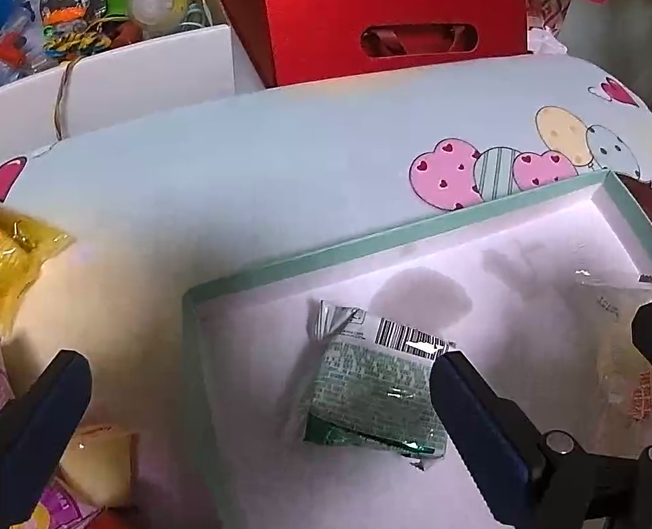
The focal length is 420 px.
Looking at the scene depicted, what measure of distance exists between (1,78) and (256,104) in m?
0.328

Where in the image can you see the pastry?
(626, 375)

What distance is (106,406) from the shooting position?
172mm

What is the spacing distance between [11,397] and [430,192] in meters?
0.255

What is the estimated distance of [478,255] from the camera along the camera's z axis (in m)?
0.231

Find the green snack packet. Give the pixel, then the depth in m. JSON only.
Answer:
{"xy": [372, 395], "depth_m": 0.161}

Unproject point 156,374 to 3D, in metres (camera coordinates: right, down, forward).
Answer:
(-0.080, 0.054, 0.184)

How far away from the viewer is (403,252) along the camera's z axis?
21.7 centimetres

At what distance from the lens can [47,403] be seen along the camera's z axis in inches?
2.86

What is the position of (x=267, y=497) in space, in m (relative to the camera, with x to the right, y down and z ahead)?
(-0.022, 0.102, 0.160)

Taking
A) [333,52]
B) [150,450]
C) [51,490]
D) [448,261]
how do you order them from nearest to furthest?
[51,490], [150,450], [448,261], [333,52]

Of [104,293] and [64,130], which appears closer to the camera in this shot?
[104,293]

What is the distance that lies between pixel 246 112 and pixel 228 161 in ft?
0.175

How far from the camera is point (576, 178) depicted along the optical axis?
0.787 ft

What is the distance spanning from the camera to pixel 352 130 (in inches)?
11.10

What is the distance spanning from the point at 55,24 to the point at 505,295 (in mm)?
531

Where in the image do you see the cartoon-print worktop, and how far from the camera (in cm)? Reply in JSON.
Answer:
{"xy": [260, 179], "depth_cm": 25.2}

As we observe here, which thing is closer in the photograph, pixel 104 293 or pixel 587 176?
pixel 104 293

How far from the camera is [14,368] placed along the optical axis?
0.171 metres

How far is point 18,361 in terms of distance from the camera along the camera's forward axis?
17.4 centimetres
